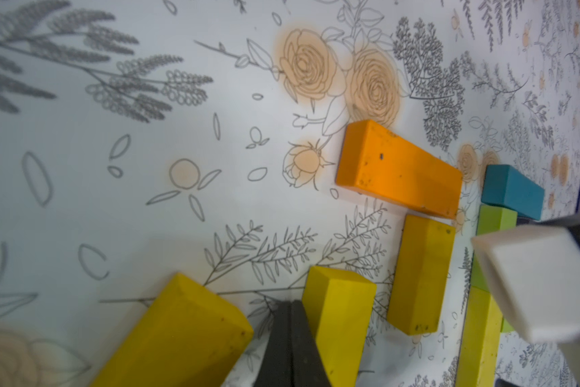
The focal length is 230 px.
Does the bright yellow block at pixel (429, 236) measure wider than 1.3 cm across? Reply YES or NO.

YES

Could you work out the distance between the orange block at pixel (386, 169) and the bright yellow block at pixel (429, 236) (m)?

The vector from the orange block at pixel (386, 169) to the bright yellow block at pixel (429, 236) has a length of 0.050 m.

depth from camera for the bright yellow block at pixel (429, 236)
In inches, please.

From the viewpoint of this photo, the bright yellow block at pixel (429, 236) is 4.9 in away.

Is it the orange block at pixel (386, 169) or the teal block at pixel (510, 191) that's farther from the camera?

Comparing the orange block at pixel (386, 169) with the teal block at pixel (510, 191), the object at greater depth is the teal block.

